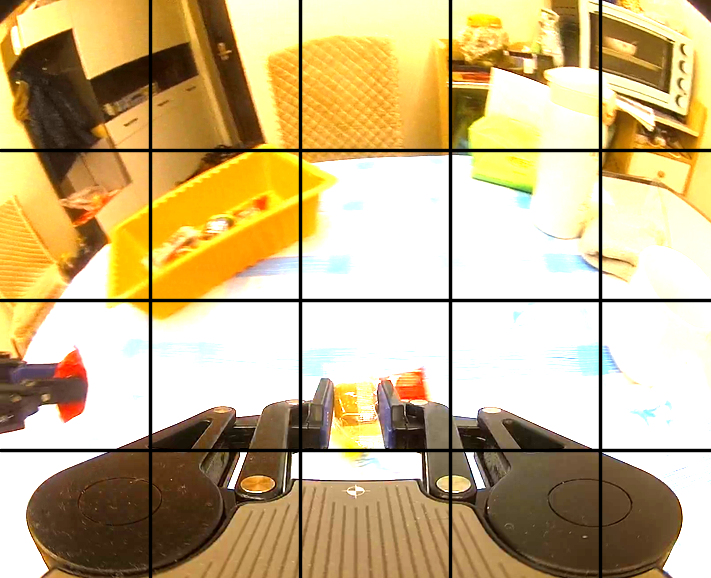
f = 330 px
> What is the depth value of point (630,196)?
Its depth is about 37.3 cm.
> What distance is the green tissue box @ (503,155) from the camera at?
Close to 37.4 cm.
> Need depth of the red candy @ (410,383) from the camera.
Looks like 21.7 cm.
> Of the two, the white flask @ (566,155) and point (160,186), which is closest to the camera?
It's the white flask @ (566,155).
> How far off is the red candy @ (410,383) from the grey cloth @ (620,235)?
Just about 27.9 cm.
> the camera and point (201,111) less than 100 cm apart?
No.
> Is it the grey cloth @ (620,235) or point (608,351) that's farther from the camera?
I'd go with the grey cloth @ (620,235).
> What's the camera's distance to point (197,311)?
32.5 cm from the camera.
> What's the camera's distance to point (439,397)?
About 22.3 cm from the camera.
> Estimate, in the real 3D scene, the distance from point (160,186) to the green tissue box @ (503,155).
I get 249.9 cm.
